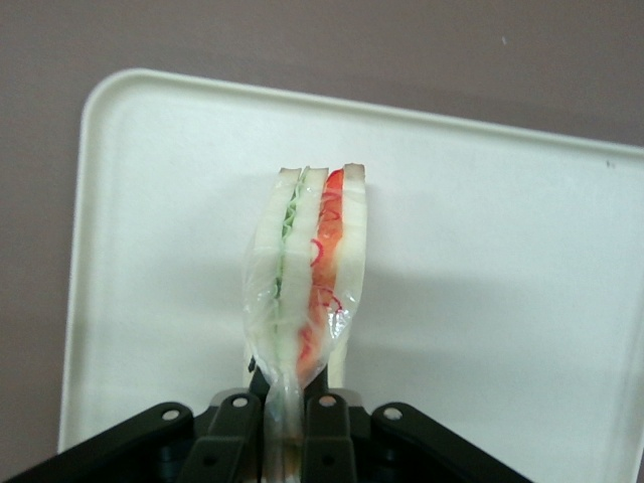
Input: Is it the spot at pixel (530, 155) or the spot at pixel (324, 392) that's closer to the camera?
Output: spot at pixel (324, 392)
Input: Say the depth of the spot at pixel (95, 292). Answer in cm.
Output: 23.9
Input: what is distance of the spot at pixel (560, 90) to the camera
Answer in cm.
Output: 24.1
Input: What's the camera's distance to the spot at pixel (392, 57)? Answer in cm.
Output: 23.4
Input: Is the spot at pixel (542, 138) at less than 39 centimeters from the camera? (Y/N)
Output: Y
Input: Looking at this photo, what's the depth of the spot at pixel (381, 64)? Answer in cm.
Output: 23.4
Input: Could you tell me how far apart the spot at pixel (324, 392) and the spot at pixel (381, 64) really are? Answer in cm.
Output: 19.4
